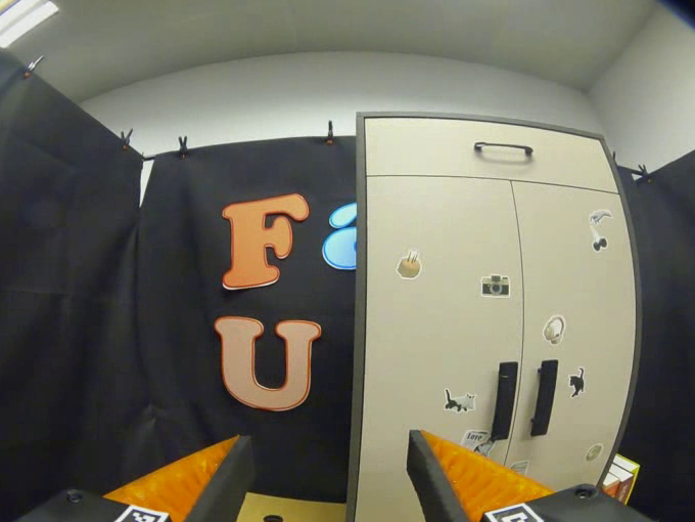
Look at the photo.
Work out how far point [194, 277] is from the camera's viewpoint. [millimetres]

Close to 966 millimetres.

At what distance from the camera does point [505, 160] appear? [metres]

Close to 0.537 metres.

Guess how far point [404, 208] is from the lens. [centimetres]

Approximately 53.3 centimetres.

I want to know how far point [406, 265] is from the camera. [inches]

About 20.1 inches.

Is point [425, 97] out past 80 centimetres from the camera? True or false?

True

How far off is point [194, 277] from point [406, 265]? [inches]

About 29.1 inches.

